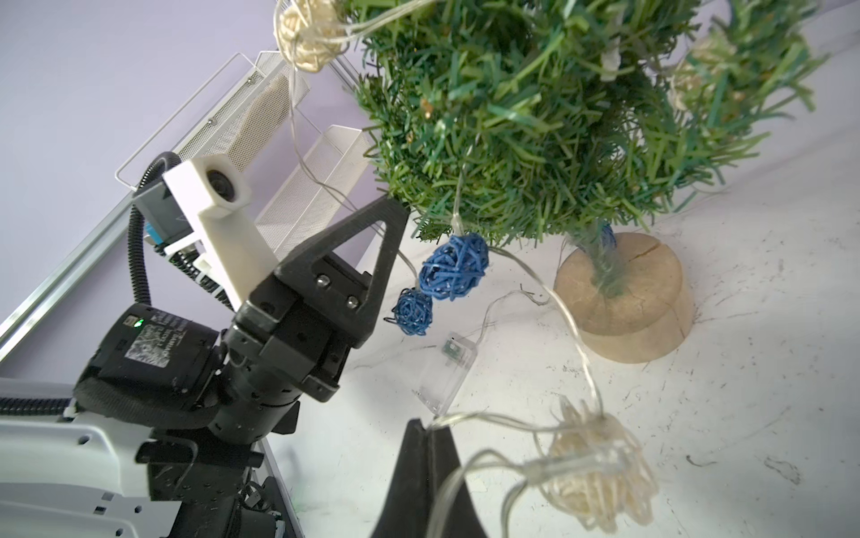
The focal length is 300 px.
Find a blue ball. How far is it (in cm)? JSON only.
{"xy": [452, 271], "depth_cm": 14.5}
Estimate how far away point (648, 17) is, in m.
0.125
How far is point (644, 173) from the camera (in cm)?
13.7
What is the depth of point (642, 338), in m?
0.226
